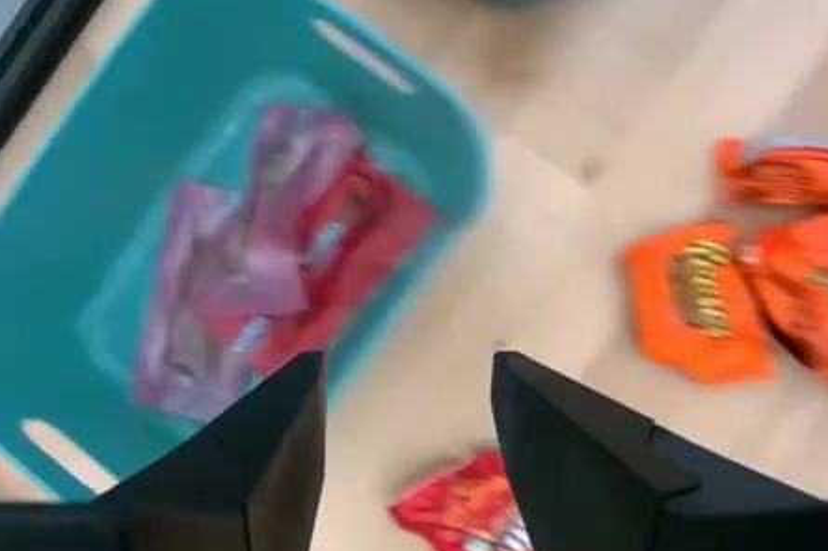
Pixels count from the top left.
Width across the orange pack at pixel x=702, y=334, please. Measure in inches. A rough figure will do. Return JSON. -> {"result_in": 2}
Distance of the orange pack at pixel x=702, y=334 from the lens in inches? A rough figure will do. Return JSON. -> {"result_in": 10}
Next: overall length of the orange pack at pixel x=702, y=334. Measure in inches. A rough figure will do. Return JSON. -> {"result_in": 3}
